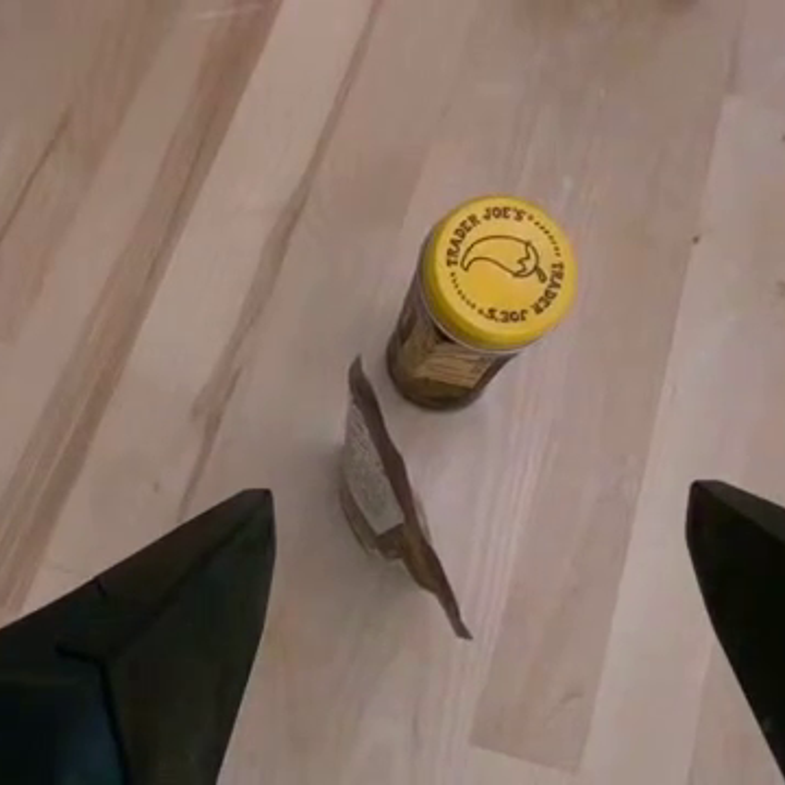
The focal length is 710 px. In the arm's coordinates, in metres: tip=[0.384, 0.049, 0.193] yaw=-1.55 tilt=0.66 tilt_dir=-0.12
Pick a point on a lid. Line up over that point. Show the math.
Lid: pixel (498, 254)
Going straight down, the gripper lands at: (401, 562)
Gap right in the picture: about 0.027 m
Gap up in the picture: about 0.091 m
Picture right, in the arm's axes = (cos(yaw), sin(yaw)) = (cos(-1.55), sin(-1.55)) = (0.021, -1.000)
Picture up, in the arm's axes = (-sin(yaw), cos(yaw)) = (1.000, 0.021)
Move = gap right * picture right + gap up * picture up = 0.027 * (0.021, -1.000) + 0.091 * (1.000, 0.021) = (0.092, -0.025) m
Target = tip + move = (0.384, 0.049) + (0.092, -0.025) = (0.476, 0.024) m
Length of the move = sqrt(0.092^2 + (-0.025)^2) = 0.095 m
Lined up to begin with (within 0.02 m)? 0.095 >= 0.02, so no
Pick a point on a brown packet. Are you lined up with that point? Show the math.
Brown packet: pixel (376, 459)
Going straight down, the gripper lands at: (401, 562)
Gap right in the picture: about -0.009 m
Gap up in the picture: about 0.027 m
Picture right, in the arm's axes = (cos(yaw), sin(yaw)) = (cos(-1.55), sin(-1.55)) = (0.021, -1.000)
Picture up, in the arm's axes = (-sin(yaw), cos(yaw)) = (1.000, 0.021)
Move = gap right * picture right + gap up * picture up = -0.009 * (0.021, -1.000) + 0.027 * (1.000, 0.021) = (0.027, 0.010) m
Target = tip + move = (0.384, 0.049) + (0.027, 0.010) = (0.411, 0.059) m
Length of the move = sqrt(0.027^2 + 0.010^2) = 0.029 m
Lined up (within 0.02 m)? 0.029 >= 0.02, so no
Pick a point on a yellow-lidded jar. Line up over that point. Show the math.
Yellow-lidded jar: pixel (487, 304)
Going straight down, the gripper lands at: (401, 562)
Gap right in the picture: about 0.024 m
Gap up in the picture: about 0.076 m
Picture right, in the arm's axes = (cos(yaw), sin(yaw)) = (cos(-1.55), sin(-1.55)) = (0.021, -1.000)
Picture up, in the arm's axes = (-sin(yaw), cos(yaw)) = (1.000, 0.021)
Move = gap right * picture right + gap up * picture up = 0.024 * (0.021, -1.000) + 0.076 * (1.000, 0.021) = (0.077, -0.022) m
Target = tip + move = (0.384, 0.049) + (0.077, -0.022) = (0.461, 0.027) m
Length of the move = sqrt(0.077^2 + (-0.022)^2) = 0.080 m
Lined up to begin with (within 0.02 m)? 0.080 >= 0.02, so no
